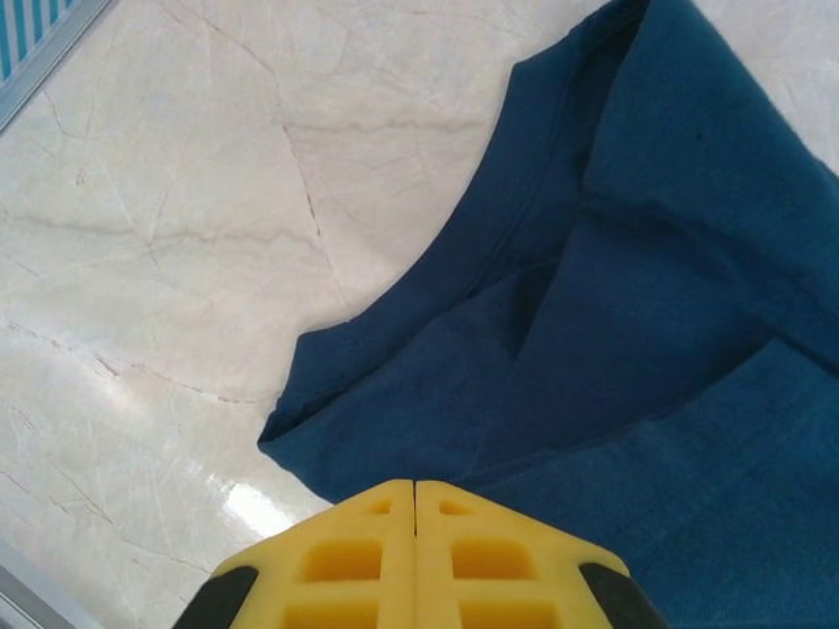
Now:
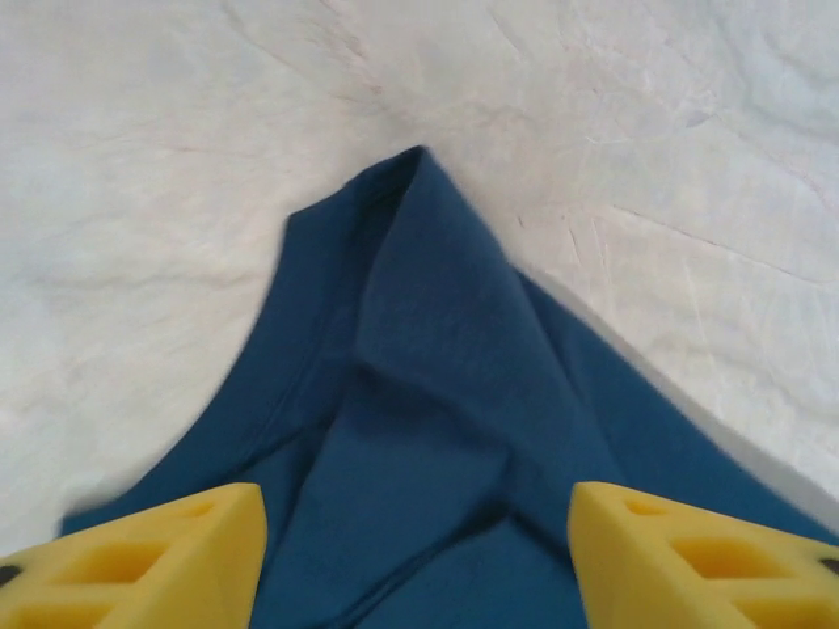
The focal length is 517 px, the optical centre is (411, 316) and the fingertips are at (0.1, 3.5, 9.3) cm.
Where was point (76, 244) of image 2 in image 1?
[321, 95]
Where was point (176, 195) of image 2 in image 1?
[410, 52]
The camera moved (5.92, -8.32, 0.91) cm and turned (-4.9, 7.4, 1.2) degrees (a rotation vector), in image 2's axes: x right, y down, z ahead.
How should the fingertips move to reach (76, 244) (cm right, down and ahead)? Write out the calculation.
In image 1: (321, 95)
Lens distortion: small
Corrected for the turn = (321, 95) rotated by (4.9, -7.4, -1.2) degrees = (239, 35)
Shift in y = 35 − 244 = -209 px
Pixels from centre = 35 − 316 = -281 px
Depth = (focal length × move down − pixels from centre × move ahead) / shift = (517 × (-8.32) − (-281) × 0.91) / (-209) = (-4301.44 − (-255.71)) / (-209) = -4045.73 / (-209) = 19.4 cm
Right of the camera ≈ -12.8 cm
Down from the camera ≈ -2.7 cm
Offset = (right, down, depth) − fingertips = (-12.8, -2.7, 19.4) − (0.1, 3.5, 9.3) = (-12.9, -6.2, 10.1) cm
Between the fingers? no
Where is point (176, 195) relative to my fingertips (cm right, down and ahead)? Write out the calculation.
In image 1: (410, 52)
Lens distortion: small
Corrected for the turn = (410, 52) rotated by (4.9, -7.4, -1.2) degrees = (335, -9)
Shift in y = -9 − 195 = -204 px
Pixels from centre = -9 − 316 = -325 px
Depth = (focal length × move down − pixels from centre × move ahead) / shift = (517 × (-8.32) − (-325) × 0.91) / (-204) = (-4301.44 − (-295.75)) / (-204) = -4005.69 / (-204) = 19.6 cm
Right of the camera = (x − centre x) × depth / focal length = (176 − 411) × 19.6 / 517 = -8.9 cm
Down from the camera = (y − centre y) × depth / focal length = (195 − 316) × 19.6 / 517 = -4.6 cm
Offset = (right, down, depth) − fingertips = (-8.9, -4.6, 19.6) − (0.1, 3.5, 9.3) = (-9.0, -8.1, 10.3) cm
Between the fingers? no
